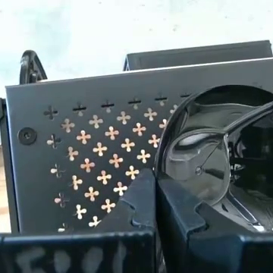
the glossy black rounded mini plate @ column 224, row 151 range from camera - 5.3 in.
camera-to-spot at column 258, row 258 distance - 1.4 in.
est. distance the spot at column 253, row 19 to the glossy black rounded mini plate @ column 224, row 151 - 58.0 in.
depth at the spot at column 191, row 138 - 5.2 in.
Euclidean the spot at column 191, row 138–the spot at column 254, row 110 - 1.6 in.
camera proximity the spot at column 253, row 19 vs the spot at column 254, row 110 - The spot at column 254, row 110.
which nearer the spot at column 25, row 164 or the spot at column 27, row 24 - The spot at column 25, row 164.
